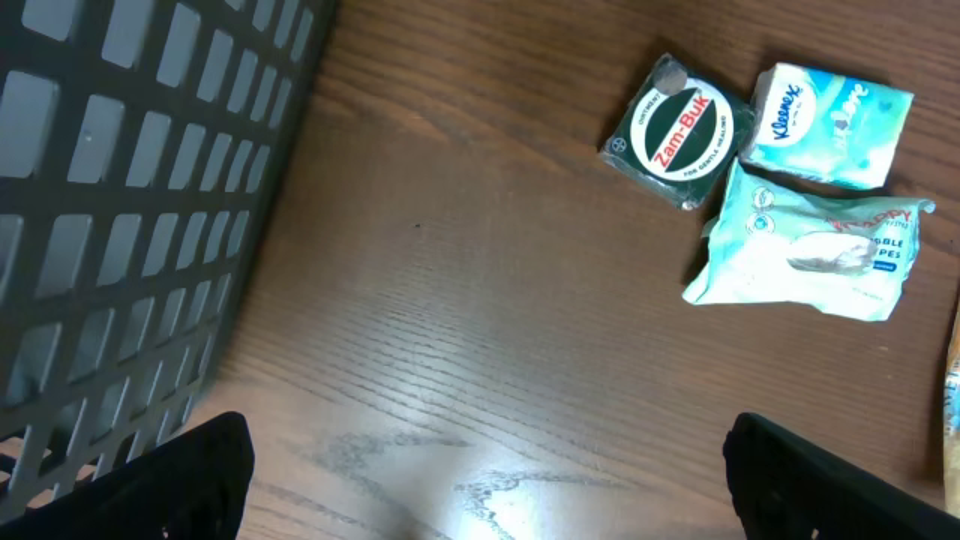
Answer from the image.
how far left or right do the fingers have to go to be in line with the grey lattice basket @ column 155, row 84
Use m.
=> Left 0.104 m
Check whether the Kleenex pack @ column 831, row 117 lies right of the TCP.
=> Yes
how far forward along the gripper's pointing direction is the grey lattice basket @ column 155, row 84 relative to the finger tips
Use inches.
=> ~3.7 in
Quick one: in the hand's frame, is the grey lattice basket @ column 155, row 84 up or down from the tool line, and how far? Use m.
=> Up 0.058 m
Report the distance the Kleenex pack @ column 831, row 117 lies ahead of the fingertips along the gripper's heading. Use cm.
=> ~19.7 cm
